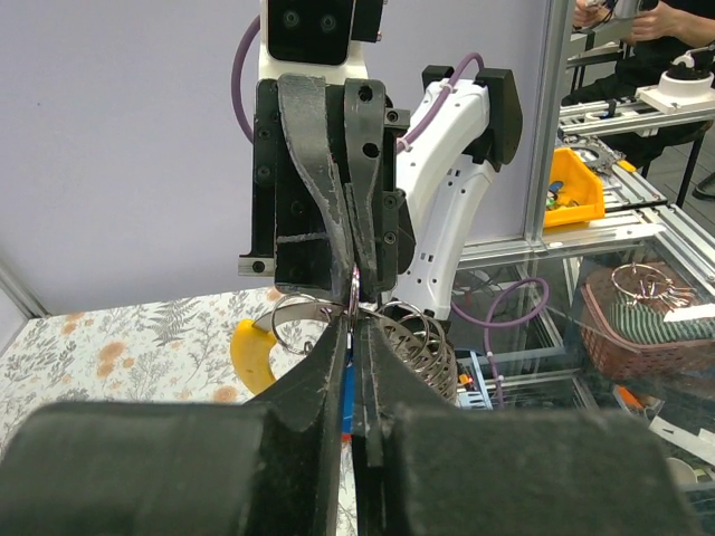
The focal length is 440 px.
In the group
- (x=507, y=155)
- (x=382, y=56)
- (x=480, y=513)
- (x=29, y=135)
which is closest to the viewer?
(x=480, y=513)

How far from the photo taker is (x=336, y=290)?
5.75 inches

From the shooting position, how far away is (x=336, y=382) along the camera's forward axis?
9.0 cm

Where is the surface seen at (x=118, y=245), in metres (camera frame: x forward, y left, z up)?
(0.823, 0.460, 0.055)

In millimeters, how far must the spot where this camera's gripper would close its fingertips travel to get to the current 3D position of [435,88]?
366

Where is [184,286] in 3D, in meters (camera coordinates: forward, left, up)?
(0.890, 0.360, -0.025)

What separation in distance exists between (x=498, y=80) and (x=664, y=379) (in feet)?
1.47

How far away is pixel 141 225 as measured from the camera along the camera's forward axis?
0.80m

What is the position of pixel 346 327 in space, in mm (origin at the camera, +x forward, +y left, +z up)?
(133, 4, -16)

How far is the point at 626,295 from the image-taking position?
69.5 centimetres

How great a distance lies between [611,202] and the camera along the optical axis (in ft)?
2.92

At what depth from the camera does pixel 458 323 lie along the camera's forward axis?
69.8 centimetres

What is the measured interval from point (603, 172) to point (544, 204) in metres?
0.32

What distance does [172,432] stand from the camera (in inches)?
1.27

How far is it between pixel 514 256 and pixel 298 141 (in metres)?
0.70

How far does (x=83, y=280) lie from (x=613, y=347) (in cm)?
96.5

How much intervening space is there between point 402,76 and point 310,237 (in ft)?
1.79

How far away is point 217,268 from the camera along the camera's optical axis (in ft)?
2.84

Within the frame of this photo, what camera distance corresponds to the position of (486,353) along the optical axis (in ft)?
2.08

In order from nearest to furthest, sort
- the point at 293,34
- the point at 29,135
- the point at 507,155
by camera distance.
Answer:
1. the point at 293,34
2. the point at 507,155
3. the point at 29,135

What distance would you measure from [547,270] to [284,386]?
0.76 m

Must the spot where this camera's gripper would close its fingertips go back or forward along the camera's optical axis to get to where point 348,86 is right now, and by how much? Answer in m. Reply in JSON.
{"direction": "forward", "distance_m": 0.047}

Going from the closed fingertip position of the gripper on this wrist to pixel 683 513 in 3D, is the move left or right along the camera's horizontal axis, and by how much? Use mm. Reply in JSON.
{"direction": "right", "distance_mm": 26}

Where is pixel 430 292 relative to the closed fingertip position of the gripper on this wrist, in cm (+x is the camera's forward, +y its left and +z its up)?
(35.9, -8.6, -0.2)

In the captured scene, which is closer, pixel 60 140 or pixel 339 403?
pixel 339 403

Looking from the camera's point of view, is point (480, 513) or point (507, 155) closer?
point (480, 513)

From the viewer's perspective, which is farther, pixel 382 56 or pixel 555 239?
pixel 555 239
